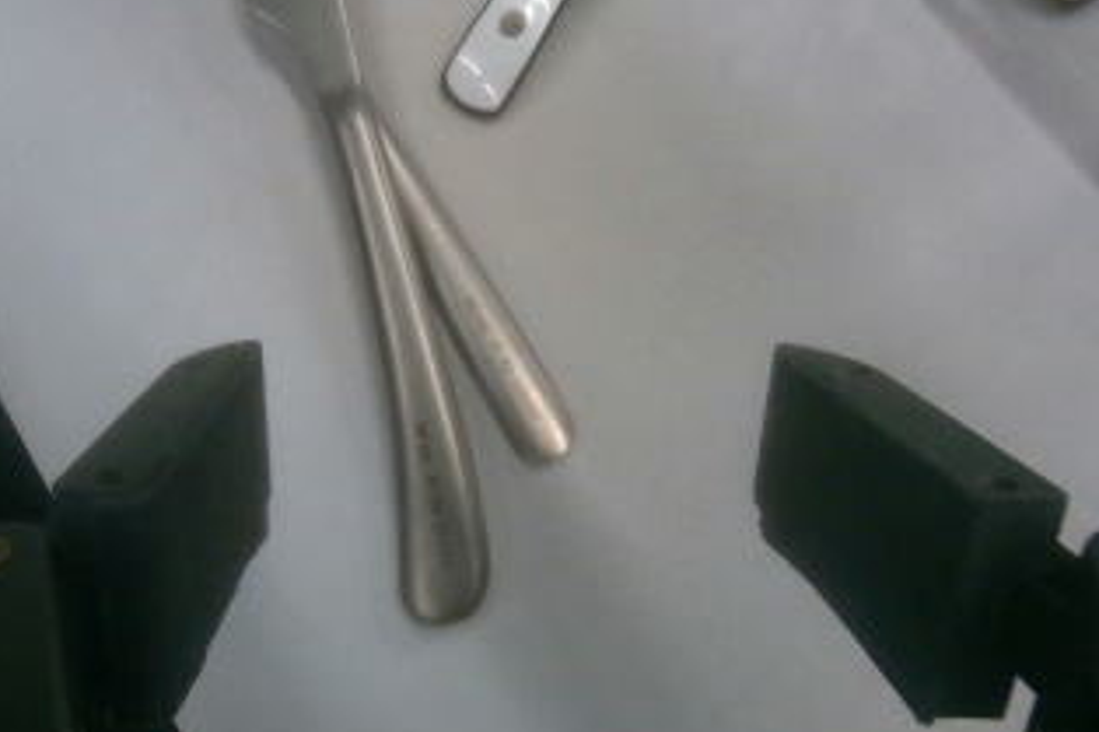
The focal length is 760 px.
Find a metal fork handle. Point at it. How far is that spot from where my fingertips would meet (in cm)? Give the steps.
Where the fingertips would meet: at (503, 381), depth ≈ 11.2 cm
Metal fork handle: at (442, 520), depth ≈ 15.1 cm
Forward = object depth - fingertip depth = 15.1 - 11.2 = 3.9 cm
Right of the fingertips ≈ -0.9 cm
Down from the fingertips ≈ 3.0 cm
Straight-line distance = √(forward² + right² + down²) = √(3.9² + (-0.9)² + 3.0²) = 5.0 cm
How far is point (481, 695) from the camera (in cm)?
14.9
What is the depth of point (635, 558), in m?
0.16
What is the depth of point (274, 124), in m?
0.18
